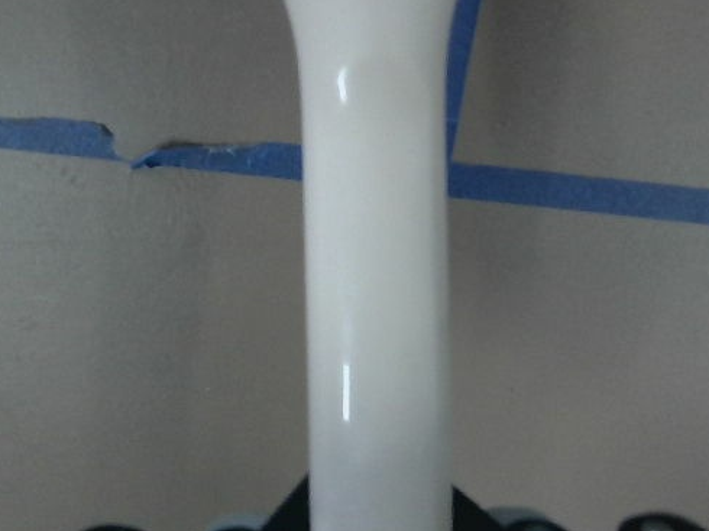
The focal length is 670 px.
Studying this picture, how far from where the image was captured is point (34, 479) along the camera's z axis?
8.87 inches

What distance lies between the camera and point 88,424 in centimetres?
21.5

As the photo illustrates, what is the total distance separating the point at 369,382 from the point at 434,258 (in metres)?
0.024

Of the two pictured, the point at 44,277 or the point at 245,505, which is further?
the point at 245,505

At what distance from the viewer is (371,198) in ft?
0.365

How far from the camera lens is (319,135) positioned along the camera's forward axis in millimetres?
111

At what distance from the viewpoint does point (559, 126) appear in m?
0.172

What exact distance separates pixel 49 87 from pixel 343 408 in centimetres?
11.4

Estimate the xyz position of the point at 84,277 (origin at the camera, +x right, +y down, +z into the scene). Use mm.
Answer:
(-78, 3, 190)

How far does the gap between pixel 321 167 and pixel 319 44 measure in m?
0.020

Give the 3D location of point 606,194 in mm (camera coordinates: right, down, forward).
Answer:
(67, -19, 181)

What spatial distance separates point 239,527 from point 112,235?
98 millimetres

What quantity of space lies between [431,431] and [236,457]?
0.387 feet

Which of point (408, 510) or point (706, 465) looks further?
point (706, 465)

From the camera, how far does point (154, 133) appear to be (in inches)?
6.75

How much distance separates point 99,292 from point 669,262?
6.39 inches

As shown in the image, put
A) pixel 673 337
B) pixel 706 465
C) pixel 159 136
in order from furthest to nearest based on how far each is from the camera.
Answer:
pixel 706 465
pixel 673 337
pixel 159 136

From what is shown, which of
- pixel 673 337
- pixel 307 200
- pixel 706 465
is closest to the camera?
pixel 307 200

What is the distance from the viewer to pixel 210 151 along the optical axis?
0.174 m

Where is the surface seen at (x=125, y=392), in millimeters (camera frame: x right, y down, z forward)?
(-72, 40, 209)

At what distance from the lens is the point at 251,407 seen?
0.696ft

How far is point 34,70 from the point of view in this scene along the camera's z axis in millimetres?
163

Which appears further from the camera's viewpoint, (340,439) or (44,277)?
(44,277)
